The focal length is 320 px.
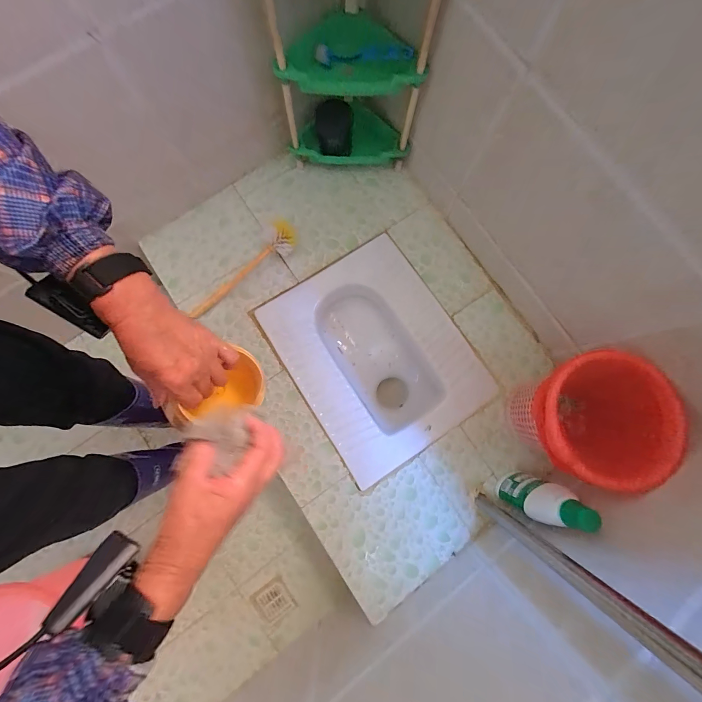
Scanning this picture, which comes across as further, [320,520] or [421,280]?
[421,280]

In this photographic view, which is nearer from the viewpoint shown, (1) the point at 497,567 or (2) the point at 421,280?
(1) the point at 497,567

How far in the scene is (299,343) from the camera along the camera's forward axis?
31.59 inches

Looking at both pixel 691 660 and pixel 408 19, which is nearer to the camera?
pixel 691 660

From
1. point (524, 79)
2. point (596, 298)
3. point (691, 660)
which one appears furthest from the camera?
point (596, 298)

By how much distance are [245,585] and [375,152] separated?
1.239 meters

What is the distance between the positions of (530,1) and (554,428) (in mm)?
659

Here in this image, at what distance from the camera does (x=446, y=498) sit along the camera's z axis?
730 millimetres

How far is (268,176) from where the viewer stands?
92.5 centimetres

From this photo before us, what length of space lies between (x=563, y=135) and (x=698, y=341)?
0.428 m

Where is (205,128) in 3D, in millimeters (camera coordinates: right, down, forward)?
(-409, -625, 887)

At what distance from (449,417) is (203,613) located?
81.2cm

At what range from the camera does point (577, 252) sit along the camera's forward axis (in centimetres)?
68.4

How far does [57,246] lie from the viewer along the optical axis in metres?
0.265

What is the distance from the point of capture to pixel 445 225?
896 millimetres

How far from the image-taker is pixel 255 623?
81.9cm

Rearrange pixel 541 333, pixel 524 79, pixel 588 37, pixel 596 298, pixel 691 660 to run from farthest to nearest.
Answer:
1. pixel 541 333
2. pixel 596 298
3. pixel 524 79
4. pixel 588 37
5. pixel 691 660

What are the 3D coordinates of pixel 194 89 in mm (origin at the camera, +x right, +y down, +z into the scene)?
(-395, -661, 798)

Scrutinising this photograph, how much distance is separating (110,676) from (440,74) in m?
1.007

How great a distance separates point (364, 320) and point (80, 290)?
679 mm

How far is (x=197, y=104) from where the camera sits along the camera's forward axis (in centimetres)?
83.0

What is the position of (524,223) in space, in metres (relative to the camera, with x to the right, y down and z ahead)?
(0.414, -0.306, 0.756)

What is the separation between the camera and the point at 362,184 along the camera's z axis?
3.076 feet
